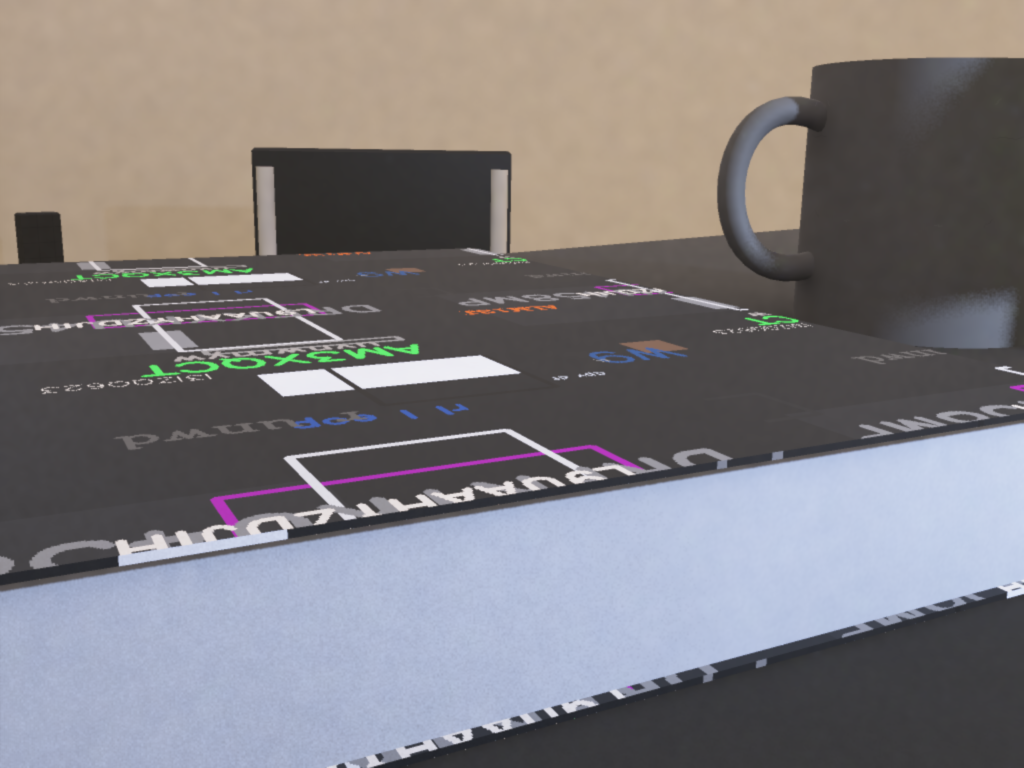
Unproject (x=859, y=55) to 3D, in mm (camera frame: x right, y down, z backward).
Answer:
(1046, -989, -3086)

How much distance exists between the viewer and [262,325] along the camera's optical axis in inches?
8.11

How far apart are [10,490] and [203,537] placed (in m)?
0.027

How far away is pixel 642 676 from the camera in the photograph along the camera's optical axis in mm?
126

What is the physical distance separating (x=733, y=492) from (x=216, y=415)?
2.71 inches

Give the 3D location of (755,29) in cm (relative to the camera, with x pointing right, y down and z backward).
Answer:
(71.8, -104.6, -302.5)

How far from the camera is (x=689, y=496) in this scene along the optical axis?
4.87 inches

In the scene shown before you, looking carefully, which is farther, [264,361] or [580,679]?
[264,361]

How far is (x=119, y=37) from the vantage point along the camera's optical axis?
2790 millimetres

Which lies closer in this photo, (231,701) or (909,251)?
(231,701)

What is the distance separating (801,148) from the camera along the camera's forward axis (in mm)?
3127

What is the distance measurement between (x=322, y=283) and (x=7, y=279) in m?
0.081

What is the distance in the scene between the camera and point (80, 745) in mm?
96

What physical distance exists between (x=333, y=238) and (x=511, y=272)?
1435 mm

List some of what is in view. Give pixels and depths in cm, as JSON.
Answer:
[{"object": "mug", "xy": [899, 200], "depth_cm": 34.5}]

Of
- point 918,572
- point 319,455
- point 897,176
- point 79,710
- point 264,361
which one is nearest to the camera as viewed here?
point 79,710

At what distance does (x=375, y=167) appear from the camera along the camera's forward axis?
1.670 m

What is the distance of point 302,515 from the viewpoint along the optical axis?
102 mm
